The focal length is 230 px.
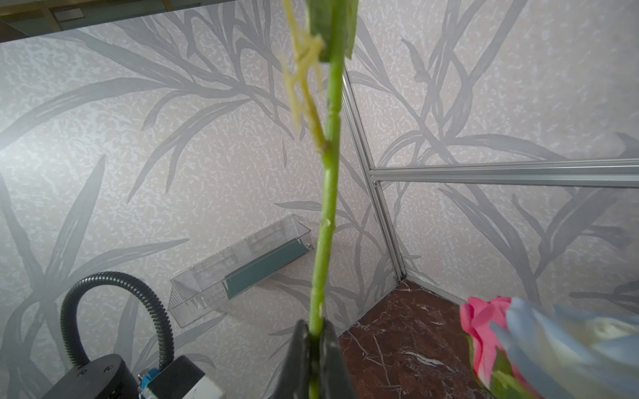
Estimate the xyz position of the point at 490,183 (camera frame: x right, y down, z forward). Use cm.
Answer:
(34.1, -3.0, 46.5)

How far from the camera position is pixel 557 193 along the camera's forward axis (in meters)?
0.414

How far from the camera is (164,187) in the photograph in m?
0.533

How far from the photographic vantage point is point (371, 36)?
577mm

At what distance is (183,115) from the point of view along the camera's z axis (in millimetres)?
537

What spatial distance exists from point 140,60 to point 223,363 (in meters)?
0.757

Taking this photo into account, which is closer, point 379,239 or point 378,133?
point 378,133

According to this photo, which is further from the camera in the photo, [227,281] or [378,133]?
[378,133]

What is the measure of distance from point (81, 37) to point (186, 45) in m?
0.192

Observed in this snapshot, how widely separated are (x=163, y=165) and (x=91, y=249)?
0.748ft

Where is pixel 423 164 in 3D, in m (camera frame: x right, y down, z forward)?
(0.275, -0.087, 0.614)

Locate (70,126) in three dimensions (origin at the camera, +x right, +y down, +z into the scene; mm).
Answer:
(-517, -143, 447)

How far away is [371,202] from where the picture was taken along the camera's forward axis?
0.821 meters

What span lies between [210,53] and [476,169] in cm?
65.8

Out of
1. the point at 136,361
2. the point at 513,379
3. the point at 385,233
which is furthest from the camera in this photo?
the point at 385,233

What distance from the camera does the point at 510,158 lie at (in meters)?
0.448

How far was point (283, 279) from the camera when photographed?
2.280 feet

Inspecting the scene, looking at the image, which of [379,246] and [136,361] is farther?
[379,246]

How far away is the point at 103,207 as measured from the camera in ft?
1.586

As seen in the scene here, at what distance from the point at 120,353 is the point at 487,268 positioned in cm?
92.8

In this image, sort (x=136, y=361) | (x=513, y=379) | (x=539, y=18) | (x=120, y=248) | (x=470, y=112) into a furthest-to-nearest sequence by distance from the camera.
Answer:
(x=136, y=361), (x=120, y=248), (x=470, y=112), (x=539, y=18), (x=513, y=379)

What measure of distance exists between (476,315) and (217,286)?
23.89 inches

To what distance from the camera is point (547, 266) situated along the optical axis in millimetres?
475
